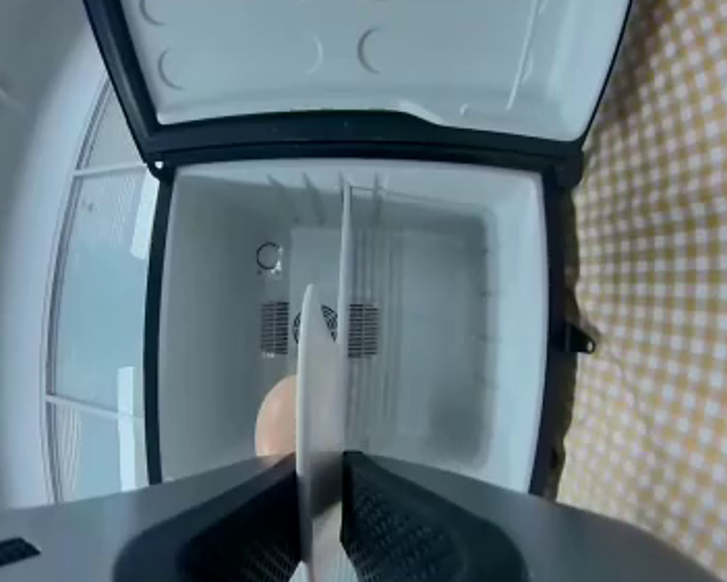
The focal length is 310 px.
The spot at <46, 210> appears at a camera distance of 43 inches.
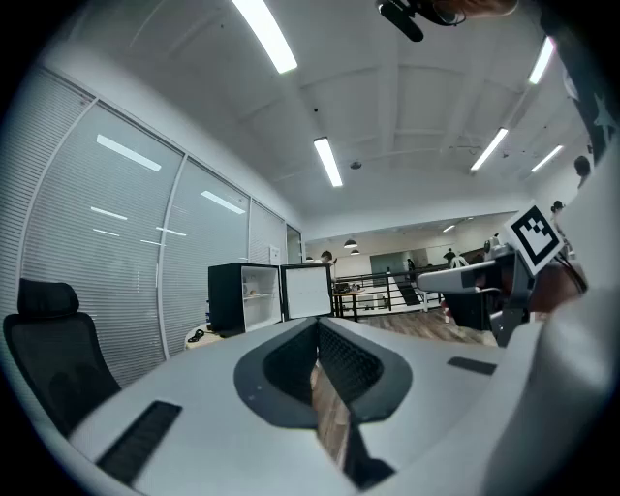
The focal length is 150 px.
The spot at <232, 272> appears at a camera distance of 32 inches.
